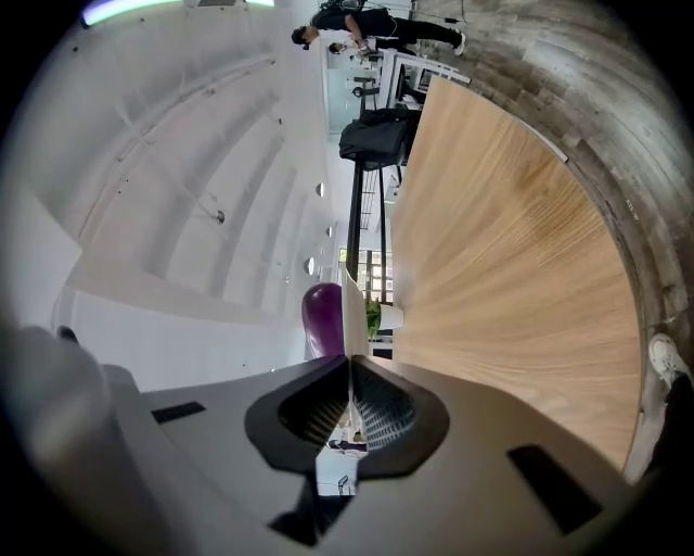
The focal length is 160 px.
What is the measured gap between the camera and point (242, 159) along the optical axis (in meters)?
2.731

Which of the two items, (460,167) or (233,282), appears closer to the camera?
(460,167)

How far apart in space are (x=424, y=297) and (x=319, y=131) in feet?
18.980

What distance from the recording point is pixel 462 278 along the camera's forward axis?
0.281 m

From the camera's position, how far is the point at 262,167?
11.664 feet

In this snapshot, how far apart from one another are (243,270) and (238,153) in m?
2.588

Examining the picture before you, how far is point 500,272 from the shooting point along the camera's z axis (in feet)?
0.610

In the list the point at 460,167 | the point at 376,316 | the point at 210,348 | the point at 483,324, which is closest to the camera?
the point at 483,324

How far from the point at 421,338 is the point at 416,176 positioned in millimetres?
556

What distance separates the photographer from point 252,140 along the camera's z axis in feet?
9.261

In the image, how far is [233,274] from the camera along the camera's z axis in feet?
10.161

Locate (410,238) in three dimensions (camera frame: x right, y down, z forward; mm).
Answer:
(232, -149, 597)

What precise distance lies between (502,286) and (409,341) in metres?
0.408

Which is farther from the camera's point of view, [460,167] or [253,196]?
[253,196]

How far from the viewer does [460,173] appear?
0.270 metres

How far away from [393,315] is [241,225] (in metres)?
3.889

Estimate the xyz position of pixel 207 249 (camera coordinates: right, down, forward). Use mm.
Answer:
(-2504, -497, 2341)

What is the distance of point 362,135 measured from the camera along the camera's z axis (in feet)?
3.447

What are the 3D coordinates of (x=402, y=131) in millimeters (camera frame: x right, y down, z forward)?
(390, -1070, 942)

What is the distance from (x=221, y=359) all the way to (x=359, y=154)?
415.4 centimetres

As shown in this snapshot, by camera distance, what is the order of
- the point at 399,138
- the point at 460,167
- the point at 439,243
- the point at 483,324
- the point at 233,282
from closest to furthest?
the point at 483,324, the point at 460,167, the point at 439,243, the point at 399,138, the point at 233,282

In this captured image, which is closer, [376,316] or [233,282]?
[376,316]

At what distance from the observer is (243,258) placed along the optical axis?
3.416 m
